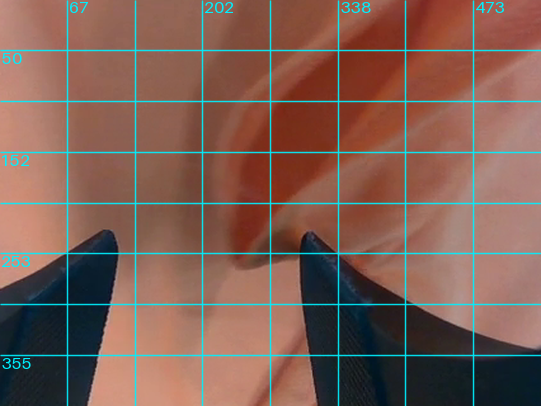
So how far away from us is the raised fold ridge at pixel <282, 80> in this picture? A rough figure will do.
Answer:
About 15 cm.
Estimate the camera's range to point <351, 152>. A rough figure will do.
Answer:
The depth is 16 cm.
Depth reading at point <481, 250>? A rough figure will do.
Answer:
I'd estimate 19 cm.
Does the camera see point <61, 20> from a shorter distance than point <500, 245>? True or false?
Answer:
True
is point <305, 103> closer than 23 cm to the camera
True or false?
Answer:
True
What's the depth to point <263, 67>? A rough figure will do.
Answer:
About 15 cm from the camera.
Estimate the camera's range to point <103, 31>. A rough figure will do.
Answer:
14 cm or so.
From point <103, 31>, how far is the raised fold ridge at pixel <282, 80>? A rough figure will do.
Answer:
roughly 5 cm
